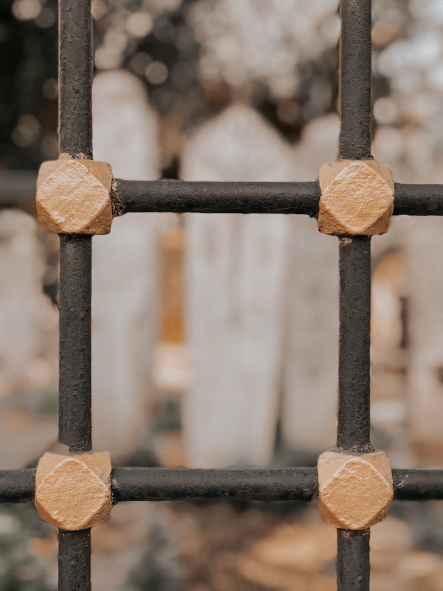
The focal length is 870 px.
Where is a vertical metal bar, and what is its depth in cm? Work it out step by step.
Position in the image: (354, 346)
Endpoints: (352, 450), (356, 237)
Size in pixels = sqrt((356 - 352)^2 + (450 - 237)^2) = 213 px
Actual size: about 14.6 cm
Depth = focal length * actual size / size in pixels = 870 * 14.6 / 213 = 59.6 cm
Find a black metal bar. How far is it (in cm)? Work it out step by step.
Position in the image: (74, 343)
Endpoints: (74, 237), (76, 451)
Size in pixels = sqrt((76 - 74)^2 + (451 - 237)^2) = 214 px
Actual size: about 14.6 cm
Depth = focal length * actual size / size in pixels = 870 * 14.6 / 214 = 59.4 cm
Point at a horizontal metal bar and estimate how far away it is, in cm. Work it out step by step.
Position in the image: (217, 196)
Endpoints: (113, 196), (318, 198)
Size in pixels = sqrt((318 - 113)^2 + (198 - 196)^2) = 205 px
Actual size: about 14.1 cm
Depth = focal length * actual size / size in pixels = 870 * 14.1 / 205 = 59.8 cm
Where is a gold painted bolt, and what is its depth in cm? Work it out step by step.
Position in the image: (354, 489)
Endpoints: (353, 455), (355, 529)
Size in pixels = sqrt((355 - 353)^2 + (529 - 455)^2) = 74 px
Actual size: about 4.9 cm
Depth = focal length * actual size / size in pixels = 870 * 4.9 / 74 = 57.6 cm
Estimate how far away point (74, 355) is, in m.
0.585
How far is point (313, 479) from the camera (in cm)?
59.1
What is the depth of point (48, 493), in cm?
57.0
